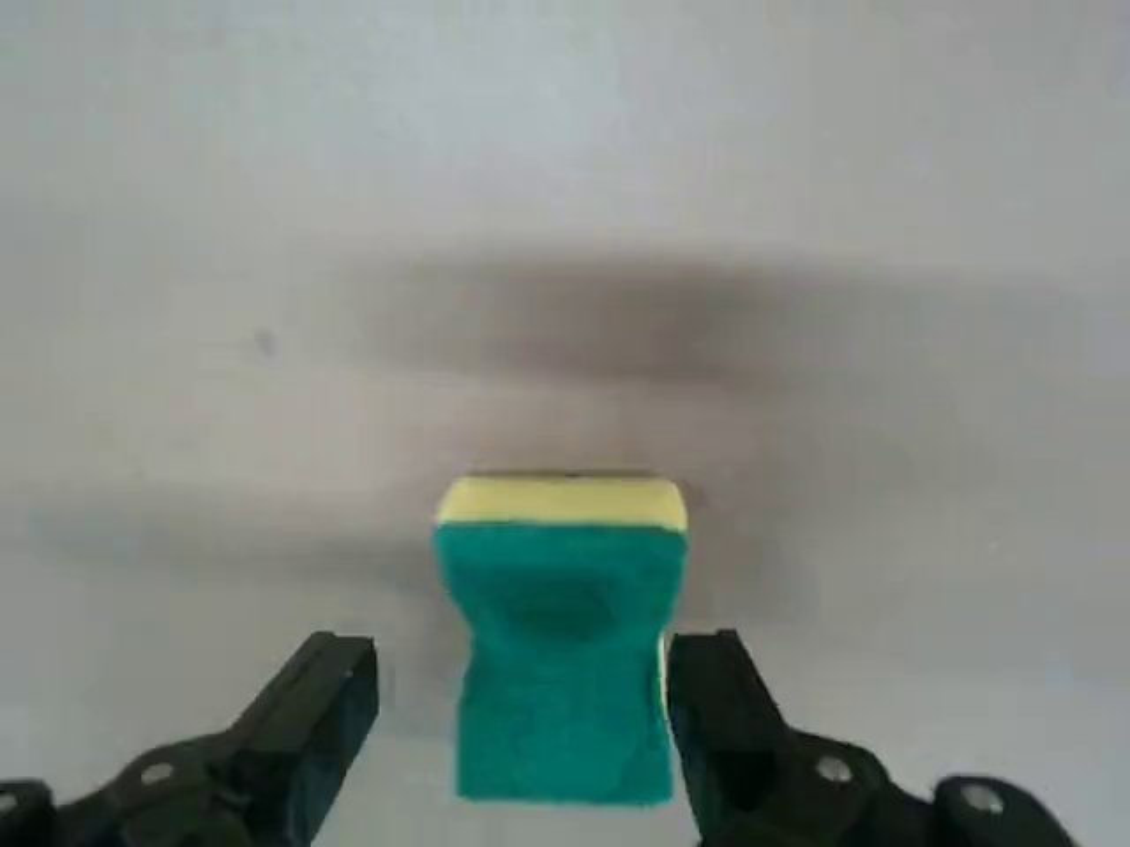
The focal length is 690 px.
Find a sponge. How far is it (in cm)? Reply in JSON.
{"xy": [562, 565], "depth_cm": 17.2}
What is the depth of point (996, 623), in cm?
22.2
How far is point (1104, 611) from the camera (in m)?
0.220
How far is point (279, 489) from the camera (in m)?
0.216
